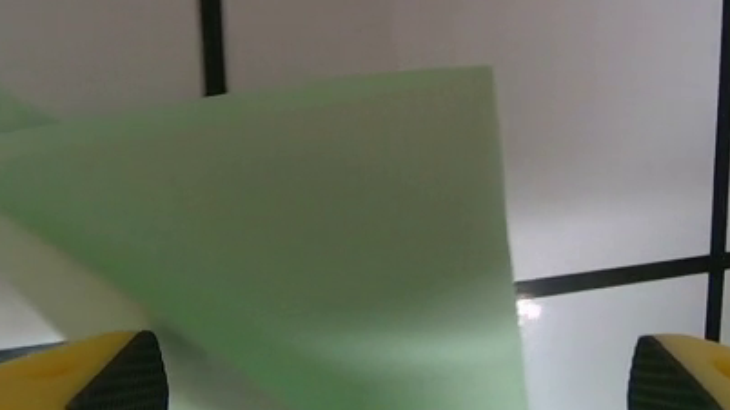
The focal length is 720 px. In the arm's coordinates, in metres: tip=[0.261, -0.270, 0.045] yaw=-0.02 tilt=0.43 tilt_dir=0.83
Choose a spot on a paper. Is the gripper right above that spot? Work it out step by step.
Paper: at (311, 234)
Going straight down, the gripper lands at: (337, 267)
Error right in the picture: about -0.005 m
Error up in the picture: about 0.007 m
Picture right, in the arm's axes = (cos(yaw), sin(yaw)) = (cos(-0.02), sin(-0.02)) = (1.000, -0.020)
Picture up, in the arm's axes = (-sin(yaw), cos(yaw)) = (0.020, 1.000)
Move = error right * picture right + error up * picture up = -0.005 * (1.000, -0.020) + 0.007 * (0.020, 1.000) = (-0.005, 0.007) m
New position = tip + move = (0.261, -0.270) + (-0.005, 0.007) = (0.256, -0.263) m
Length of the move = sqrt((-0.005)^2 + 0.007^2) = 0.009 m
Lined up (within 0.02 m)? 0.009 < 0.02, so yes
